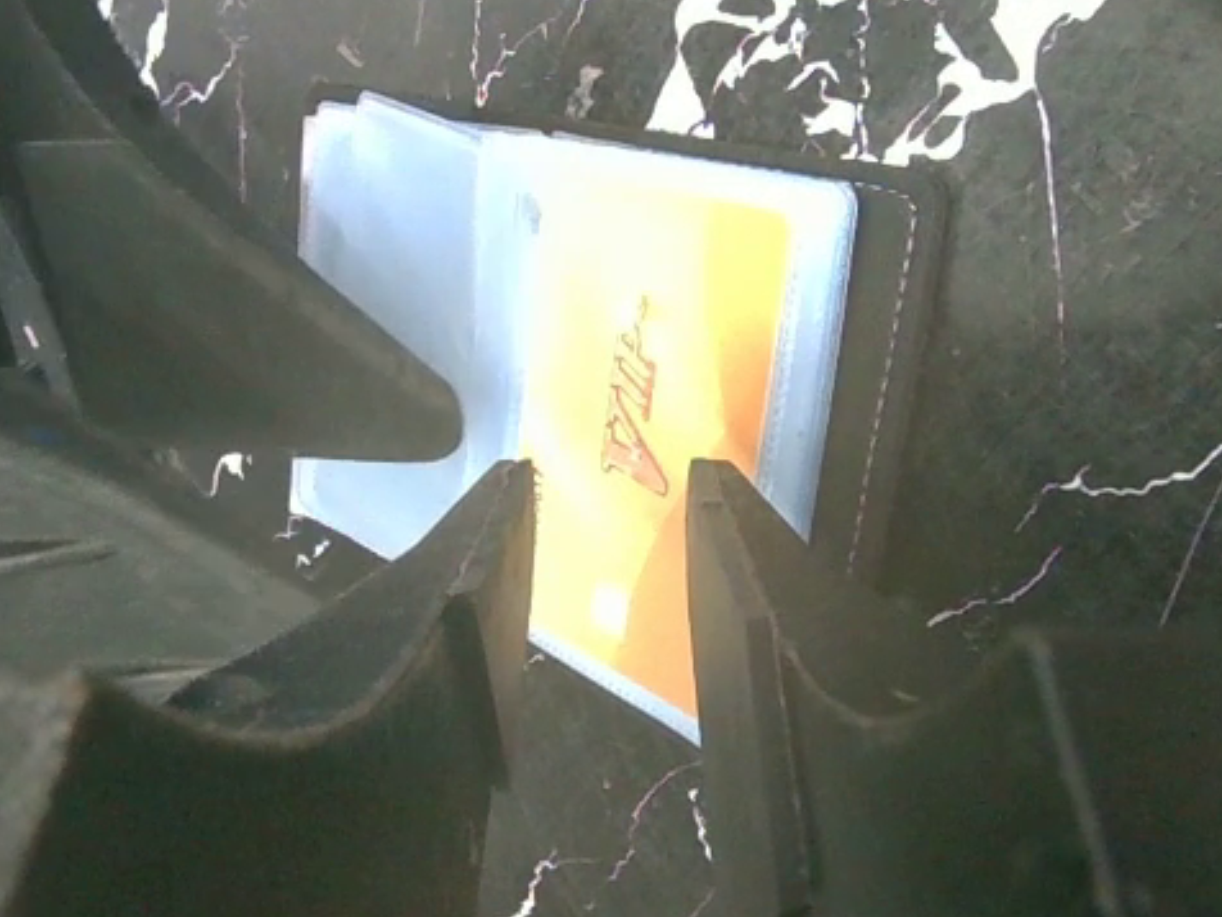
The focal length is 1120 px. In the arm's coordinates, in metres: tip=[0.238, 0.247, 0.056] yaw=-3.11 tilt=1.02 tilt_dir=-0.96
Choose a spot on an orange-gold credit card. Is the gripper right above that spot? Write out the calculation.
Orange-gold credit card: pixel (663, 263)
Where the gripper would land: (788, 438)
Gap right in the image: about -0.017 m
Gap up in the image: about 0.029 m
Image right, in the arm's axes = (cos(yaw), sin(yaw)) = (cos(-3.11), sin(-3.11)) = (-1.000, -0.032)
Image up, in the arm's axes = (-sin(yaw), cos(yaw)) = (0.032, -1.000)
Move = gap right * image right + gap up * image up = -0.017 * (-1.000, -0.032) + 0.029 * (0.032, -1.000) = (0.018, -0.028) m
Target = tip + move = (0.238, 0.247) + (0.018, -0.028) = (0.256, 0.219) m
Distance to move = sqrt(0.018^2 + (-0.028)^2) = 0.033 m
Lined up (within 0.02 m)? 0.033 >= 0.02, so no
